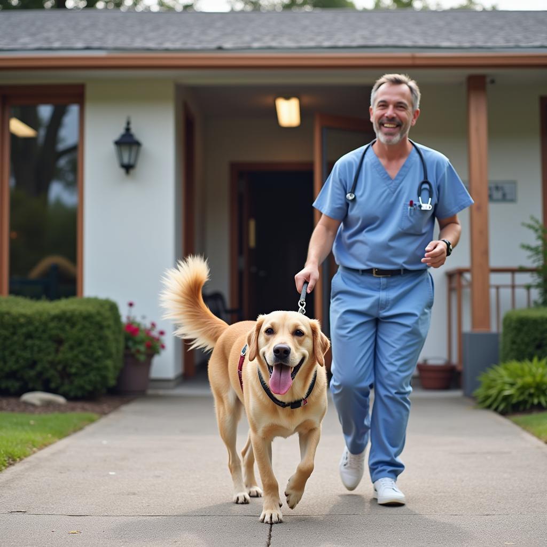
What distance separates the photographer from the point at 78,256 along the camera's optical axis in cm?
872

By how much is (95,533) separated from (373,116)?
2.31 metres

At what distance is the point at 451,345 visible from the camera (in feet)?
29.8

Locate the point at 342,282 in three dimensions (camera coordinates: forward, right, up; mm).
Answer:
(3926, 342, -44)

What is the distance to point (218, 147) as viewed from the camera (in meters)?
11.4

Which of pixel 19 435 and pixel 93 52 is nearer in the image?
pixel 19 435

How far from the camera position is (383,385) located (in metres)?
3.82

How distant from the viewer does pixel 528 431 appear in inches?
232

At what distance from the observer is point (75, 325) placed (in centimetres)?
721

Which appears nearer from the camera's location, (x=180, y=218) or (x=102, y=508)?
(x=102, y=508)

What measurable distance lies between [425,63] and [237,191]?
13.6 ft

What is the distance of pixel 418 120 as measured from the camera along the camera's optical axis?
367 inches

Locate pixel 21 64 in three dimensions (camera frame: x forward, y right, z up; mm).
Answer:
(8180, -2597, 2151)

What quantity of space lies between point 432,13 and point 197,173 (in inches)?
159

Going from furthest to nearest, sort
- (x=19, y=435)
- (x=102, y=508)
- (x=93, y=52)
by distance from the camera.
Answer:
(x=93, y=52) → (x=19, y=435) → (x=102, y=508)

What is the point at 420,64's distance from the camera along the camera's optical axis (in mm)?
8031

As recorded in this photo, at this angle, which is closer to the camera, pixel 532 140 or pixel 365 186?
pixel 365 186

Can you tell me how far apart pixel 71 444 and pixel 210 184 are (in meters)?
6.54

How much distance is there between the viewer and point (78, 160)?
8.84 meters

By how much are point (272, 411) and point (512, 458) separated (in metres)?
2.19

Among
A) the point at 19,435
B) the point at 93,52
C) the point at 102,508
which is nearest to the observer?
the point at 102,508

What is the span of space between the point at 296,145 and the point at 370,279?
25.7 ft

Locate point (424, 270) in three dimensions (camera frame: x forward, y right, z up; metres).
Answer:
(3.92, 0.75, 0.02)
